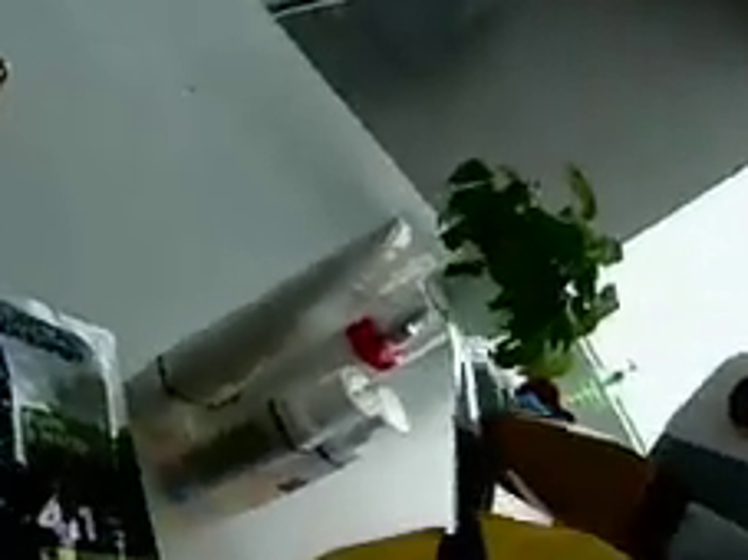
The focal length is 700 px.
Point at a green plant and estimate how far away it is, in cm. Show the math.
Pixel: (545, 255)
Endpoints: (523, 369), (535, 185)
Size in the image = √((535 - 523)² + (369 - 185)²) = 184 px
Real size ≈ 31.0 cm
Depth = focal length × real size / size in the image = 700 × 31.0 / 184 = 117.9 cm
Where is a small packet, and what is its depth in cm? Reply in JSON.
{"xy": [47, 518], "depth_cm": 23.8}
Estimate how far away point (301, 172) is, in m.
0.911
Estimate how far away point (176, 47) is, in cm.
70.9
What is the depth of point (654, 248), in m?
2.660
